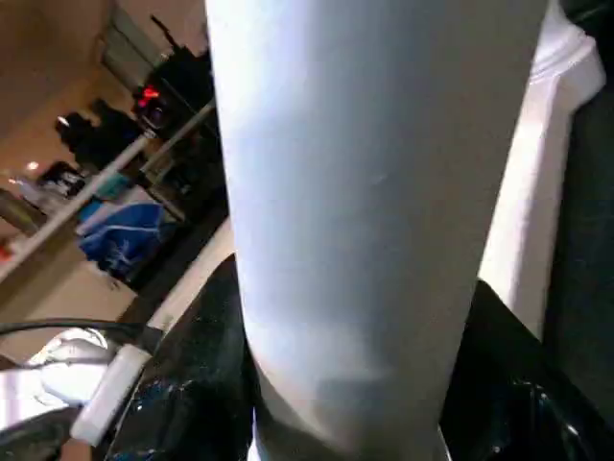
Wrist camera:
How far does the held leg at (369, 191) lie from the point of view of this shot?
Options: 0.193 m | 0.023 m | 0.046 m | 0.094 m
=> 0.046 m
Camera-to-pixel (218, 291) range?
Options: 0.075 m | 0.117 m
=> 0.075 m
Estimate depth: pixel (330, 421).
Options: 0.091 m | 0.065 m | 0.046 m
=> 0.065 m
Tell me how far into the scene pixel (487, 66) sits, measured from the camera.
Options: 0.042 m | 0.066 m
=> 0.042 m
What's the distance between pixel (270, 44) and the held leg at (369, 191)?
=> 0.021 m
